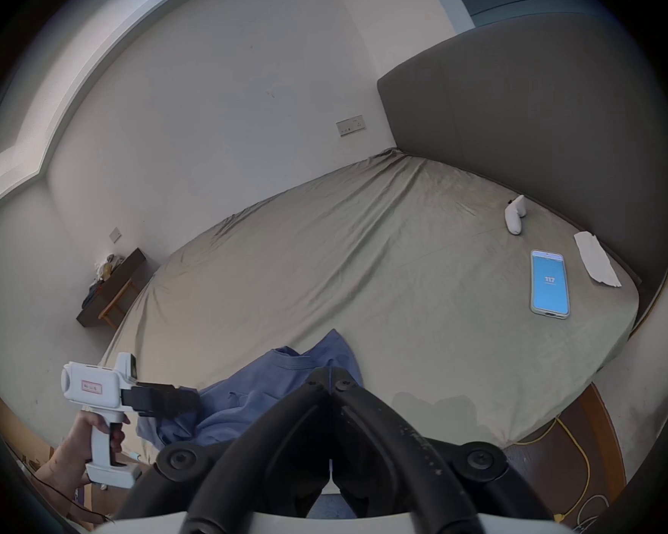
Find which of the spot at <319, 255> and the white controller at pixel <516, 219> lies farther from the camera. spot at <319, 255>
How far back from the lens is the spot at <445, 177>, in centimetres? 69
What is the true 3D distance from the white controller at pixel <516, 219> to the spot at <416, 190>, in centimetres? 37
